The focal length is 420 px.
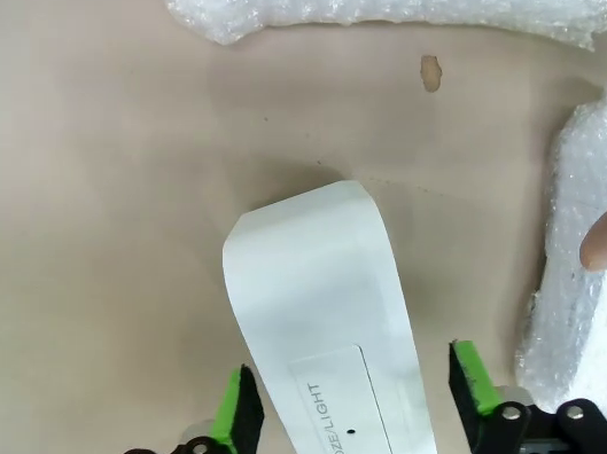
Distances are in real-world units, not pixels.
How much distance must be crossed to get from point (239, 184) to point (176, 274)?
51 millimetres

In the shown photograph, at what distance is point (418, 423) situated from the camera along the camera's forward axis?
123mm

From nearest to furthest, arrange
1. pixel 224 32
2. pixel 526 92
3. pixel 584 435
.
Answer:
1. pixel 584 435
2. pixel 224 32
3. pixel 526 92

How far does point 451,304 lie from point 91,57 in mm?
202

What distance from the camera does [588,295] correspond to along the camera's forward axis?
14.0cm

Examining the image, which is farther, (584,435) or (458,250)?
(458,250)

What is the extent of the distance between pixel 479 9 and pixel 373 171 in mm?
80

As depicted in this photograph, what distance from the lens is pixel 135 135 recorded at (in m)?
0.16

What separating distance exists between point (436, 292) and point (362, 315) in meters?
0.09

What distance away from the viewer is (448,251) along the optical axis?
0.18 metres

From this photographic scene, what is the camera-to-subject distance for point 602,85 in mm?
164

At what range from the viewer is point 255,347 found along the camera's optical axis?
0.12 m

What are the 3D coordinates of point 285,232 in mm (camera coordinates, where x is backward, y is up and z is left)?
(-115, -1, 5)

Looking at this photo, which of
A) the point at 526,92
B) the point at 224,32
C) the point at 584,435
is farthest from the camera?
the point at 526,92

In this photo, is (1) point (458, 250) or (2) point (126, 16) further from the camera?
(1) point (458, 250)

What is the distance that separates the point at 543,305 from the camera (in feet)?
0.55

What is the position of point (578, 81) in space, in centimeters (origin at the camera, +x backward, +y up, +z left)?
(-16.4, 7.3, -13.4)

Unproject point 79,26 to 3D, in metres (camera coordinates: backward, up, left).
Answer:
(-0.149, 0.088, 0.099)

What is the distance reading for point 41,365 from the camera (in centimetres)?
19.2

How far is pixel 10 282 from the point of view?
0.18 metres

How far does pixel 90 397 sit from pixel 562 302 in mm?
246

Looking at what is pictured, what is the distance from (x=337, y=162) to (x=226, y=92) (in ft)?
0.18

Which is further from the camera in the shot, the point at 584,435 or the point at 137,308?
the point at 137,308
